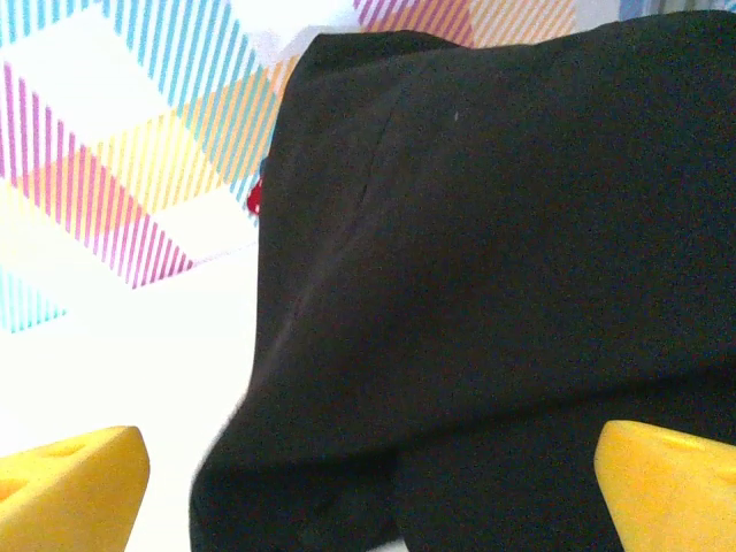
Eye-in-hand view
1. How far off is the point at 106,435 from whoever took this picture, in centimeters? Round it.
approx. 8 centimeters
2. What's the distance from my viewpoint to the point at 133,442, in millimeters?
approx. 91 millimeters
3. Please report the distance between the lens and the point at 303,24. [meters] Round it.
approx. 0.35 meters
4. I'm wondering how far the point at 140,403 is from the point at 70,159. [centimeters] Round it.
approx. 23 centimeters
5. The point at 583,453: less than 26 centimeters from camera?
yep
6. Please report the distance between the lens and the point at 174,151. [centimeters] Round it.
approx. 41 centimeters
